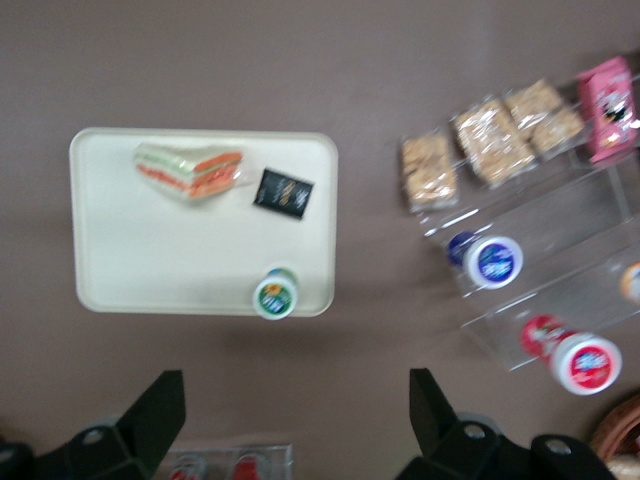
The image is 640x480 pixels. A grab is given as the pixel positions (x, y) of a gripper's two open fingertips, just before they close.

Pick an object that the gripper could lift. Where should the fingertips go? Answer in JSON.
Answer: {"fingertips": [[179, 204], [181, 147]]}

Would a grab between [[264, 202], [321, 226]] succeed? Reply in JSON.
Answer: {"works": false, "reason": "finger_hits_object"}

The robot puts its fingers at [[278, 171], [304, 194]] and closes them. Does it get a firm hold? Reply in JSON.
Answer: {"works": false, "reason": "too_narrow"}

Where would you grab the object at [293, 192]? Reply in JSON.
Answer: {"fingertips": [[276, 218], [292, 169]]}

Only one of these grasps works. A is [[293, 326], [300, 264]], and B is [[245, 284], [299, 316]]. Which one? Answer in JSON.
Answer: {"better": "B", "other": "slips"}

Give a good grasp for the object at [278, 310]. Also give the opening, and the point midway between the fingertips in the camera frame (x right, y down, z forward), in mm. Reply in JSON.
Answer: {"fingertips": [[251, 283], [302, 304]], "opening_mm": 72, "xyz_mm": [-62, 69, 502]}

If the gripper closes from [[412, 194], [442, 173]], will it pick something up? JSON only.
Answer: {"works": false, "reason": "too_narrow"}

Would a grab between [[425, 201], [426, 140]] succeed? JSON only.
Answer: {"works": false, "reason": "finger_hits_object"}

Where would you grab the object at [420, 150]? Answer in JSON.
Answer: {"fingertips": [[396, 174], [455, 168]]}

